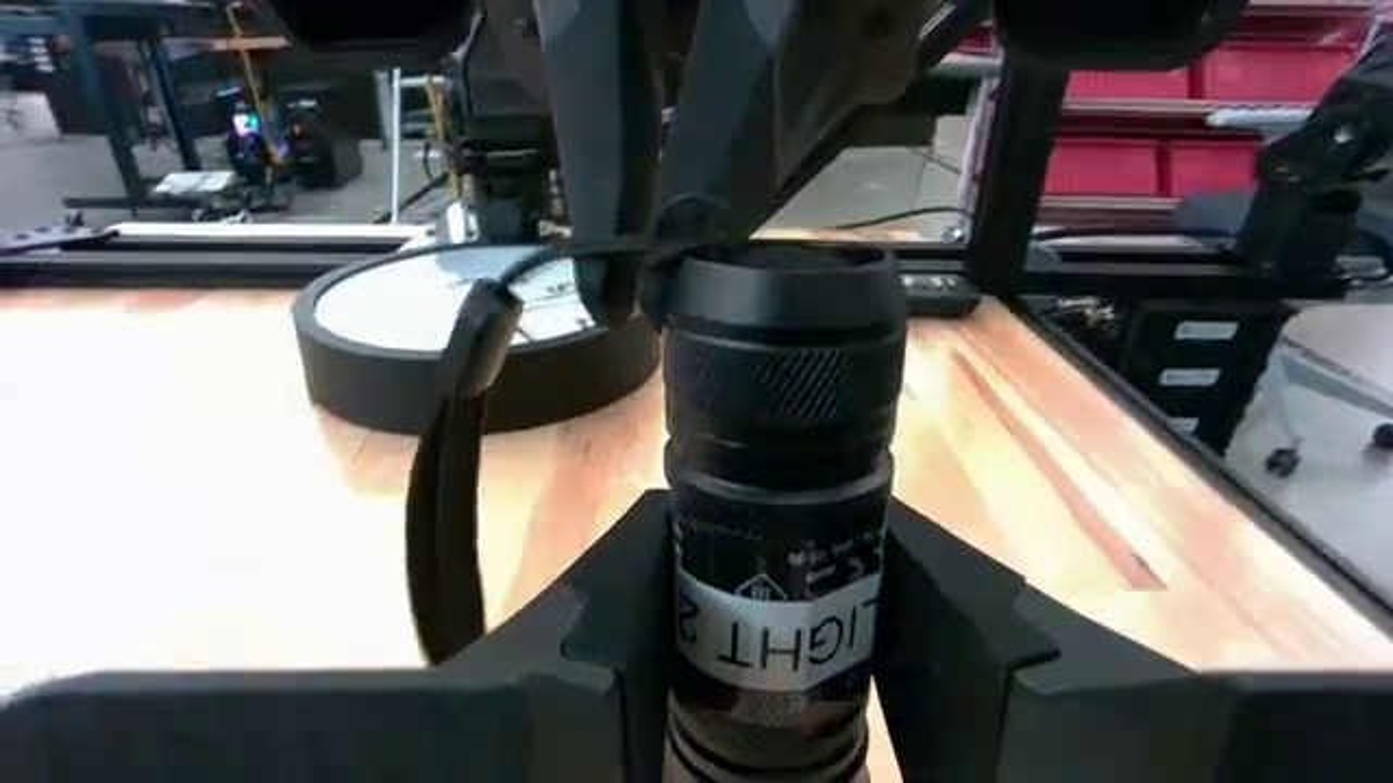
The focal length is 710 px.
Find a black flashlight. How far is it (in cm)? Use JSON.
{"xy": [778, 470], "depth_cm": 7.5}
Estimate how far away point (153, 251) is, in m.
0.54
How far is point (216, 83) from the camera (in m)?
3.23
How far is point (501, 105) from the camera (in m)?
0.44
